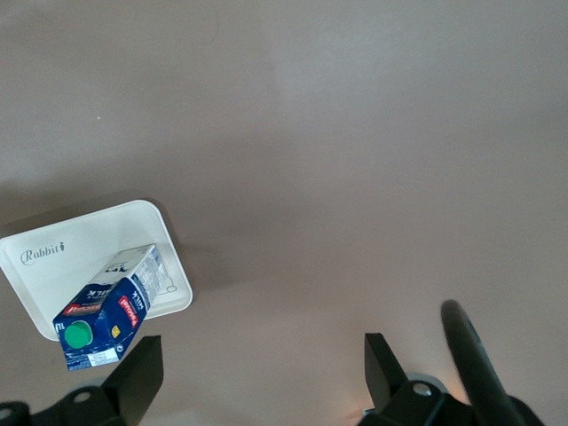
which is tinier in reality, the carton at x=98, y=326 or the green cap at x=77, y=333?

the green cap

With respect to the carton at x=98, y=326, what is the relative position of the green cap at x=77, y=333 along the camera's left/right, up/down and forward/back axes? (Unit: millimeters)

left by 24mm, down by 8mm, back by 2mm

